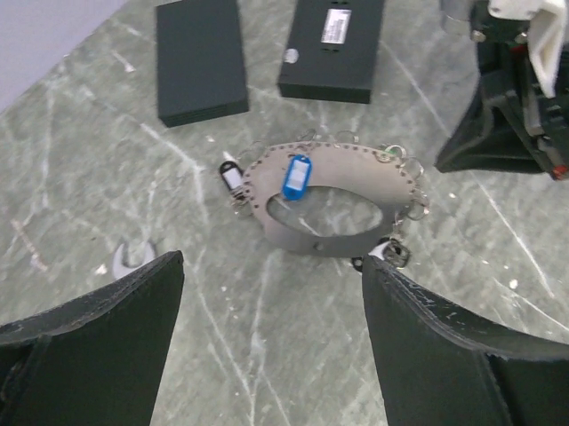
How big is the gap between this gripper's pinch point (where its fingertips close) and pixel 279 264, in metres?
0.225

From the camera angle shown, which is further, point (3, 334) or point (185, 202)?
point (185, 202)

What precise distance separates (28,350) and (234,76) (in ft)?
1.306

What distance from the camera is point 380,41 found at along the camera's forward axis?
43.2 cm

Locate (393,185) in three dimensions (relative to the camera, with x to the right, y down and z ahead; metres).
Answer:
(0.107, -0.027, 0.378)

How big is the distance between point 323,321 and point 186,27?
36.7cm

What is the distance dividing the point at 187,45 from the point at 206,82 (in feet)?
0.199

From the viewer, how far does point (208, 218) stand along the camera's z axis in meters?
0.399

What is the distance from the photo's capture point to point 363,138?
399mm

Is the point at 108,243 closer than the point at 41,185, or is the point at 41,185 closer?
the point at 108,243

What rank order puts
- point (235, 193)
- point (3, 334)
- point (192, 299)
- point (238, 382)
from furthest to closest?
point (235, 193) → point (192, 299) → point (238, 382) → point (3, 334)

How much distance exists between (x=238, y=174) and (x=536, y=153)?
268 millimetres

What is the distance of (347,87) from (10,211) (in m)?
0.406

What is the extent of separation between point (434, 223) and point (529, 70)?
0.179 meters

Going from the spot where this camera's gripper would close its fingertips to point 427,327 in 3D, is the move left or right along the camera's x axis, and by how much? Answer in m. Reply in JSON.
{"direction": "right", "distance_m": 0.035}

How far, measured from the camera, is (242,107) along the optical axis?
42.2cm

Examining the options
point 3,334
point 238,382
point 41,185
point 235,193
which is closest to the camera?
point 3,334

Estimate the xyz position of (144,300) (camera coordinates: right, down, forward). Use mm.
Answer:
(-40, 25, 109)

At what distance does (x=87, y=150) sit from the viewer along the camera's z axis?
45.2 centimetres

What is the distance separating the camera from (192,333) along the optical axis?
36.6cm

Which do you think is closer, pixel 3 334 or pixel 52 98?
pixel 3 334

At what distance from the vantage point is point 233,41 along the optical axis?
1.429 ft

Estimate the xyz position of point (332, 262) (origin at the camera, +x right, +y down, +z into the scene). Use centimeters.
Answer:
(4.5, 4.7, 36.5)

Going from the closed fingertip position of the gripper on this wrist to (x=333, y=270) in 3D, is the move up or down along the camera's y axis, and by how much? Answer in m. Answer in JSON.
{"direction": "down", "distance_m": 0.036}

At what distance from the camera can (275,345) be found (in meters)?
0.350

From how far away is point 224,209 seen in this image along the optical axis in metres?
0.400

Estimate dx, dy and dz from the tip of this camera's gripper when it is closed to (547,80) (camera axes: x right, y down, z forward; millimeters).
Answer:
(137, -85, 42)
